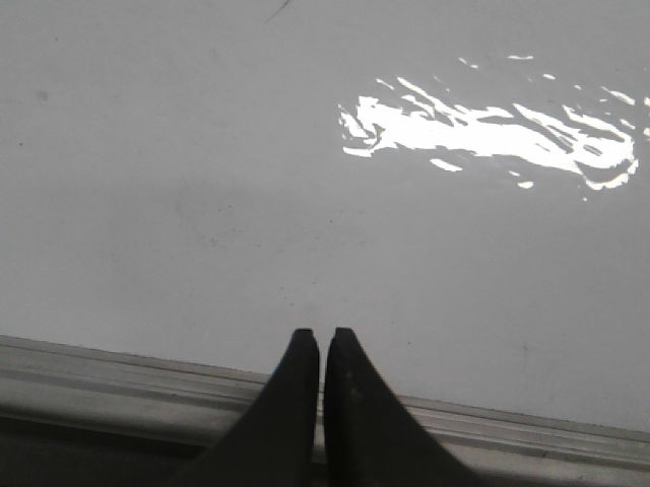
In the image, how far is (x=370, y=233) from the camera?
0.561ft

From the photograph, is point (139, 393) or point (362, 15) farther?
point (362, 15)

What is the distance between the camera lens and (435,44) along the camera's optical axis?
0.180 metres

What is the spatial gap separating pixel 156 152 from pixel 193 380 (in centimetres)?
7.5

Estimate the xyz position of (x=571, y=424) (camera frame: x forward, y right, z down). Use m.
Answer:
(0.163, 0.079, 0.065)

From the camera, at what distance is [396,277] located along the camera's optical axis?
16.9 cm

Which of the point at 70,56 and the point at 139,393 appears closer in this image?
the point at 139,393

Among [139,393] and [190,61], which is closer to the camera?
[139,393]

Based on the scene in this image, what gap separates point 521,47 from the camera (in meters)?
0.181

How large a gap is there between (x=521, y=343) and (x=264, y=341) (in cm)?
8.5

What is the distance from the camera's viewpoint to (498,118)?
0.180 metres

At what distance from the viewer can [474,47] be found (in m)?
0.180

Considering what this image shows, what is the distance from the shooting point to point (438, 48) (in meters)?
0.180

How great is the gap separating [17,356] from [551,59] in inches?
7.93

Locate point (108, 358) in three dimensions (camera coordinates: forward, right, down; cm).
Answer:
(15.4, -6.6, 4.1)

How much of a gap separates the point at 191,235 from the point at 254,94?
53mm

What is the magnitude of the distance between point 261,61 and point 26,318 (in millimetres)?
112

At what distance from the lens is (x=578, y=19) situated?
18.3 cm

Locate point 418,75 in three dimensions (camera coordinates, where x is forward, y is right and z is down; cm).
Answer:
(17.9, 3.3, -5.3)

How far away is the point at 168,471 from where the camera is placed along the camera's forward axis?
147 mm

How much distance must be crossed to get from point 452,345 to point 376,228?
0.150ft
